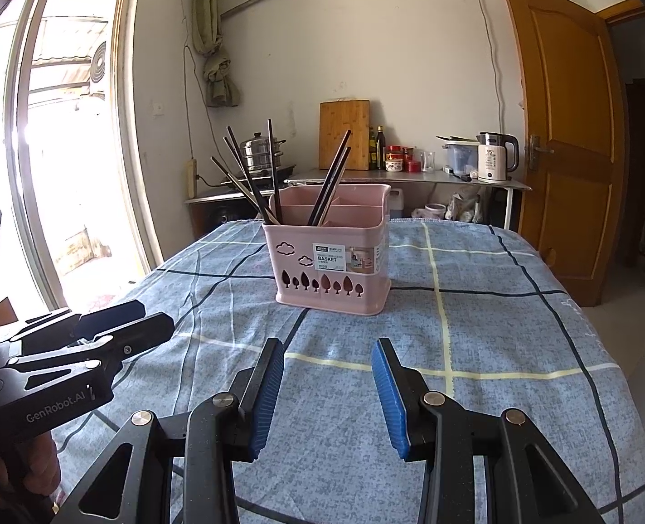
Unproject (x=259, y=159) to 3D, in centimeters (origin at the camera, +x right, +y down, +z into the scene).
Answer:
(-34.8, -57.2, 146.0)

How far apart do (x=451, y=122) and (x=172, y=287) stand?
1.65 meters

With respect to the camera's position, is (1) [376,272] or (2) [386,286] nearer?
(1) [376,272]

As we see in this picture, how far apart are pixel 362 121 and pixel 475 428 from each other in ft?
5.52

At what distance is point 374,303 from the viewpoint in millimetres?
332

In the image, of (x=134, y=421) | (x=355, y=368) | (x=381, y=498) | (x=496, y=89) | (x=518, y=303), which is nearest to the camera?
(x=134, y=421)

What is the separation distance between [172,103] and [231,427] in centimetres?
174.5

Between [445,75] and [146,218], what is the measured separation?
1.90 meters

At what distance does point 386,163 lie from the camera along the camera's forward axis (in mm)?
1482

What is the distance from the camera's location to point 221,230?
71.6cm

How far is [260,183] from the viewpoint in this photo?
142.9cm

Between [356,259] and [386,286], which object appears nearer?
[356,259]

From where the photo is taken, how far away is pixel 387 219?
328 mm

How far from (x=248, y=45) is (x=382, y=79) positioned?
3.131 feet

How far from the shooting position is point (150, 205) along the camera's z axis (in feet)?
4.13

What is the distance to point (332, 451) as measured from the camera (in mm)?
173

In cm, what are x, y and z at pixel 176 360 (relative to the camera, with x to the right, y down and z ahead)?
(-16.7, 11.0, 27.2)

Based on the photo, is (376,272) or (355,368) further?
(376,272)

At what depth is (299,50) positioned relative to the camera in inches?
56.04

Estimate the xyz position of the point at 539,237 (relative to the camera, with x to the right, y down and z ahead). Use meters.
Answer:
(1.176, -0.150, 1.179)

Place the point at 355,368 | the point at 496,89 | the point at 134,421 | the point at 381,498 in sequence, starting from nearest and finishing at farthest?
the point at 134,421 < the point at 381,498 < the point at 355,368 < the point at 496,89

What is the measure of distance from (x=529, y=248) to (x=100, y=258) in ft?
13.70

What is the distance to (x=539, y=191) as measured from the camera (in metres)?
1.08
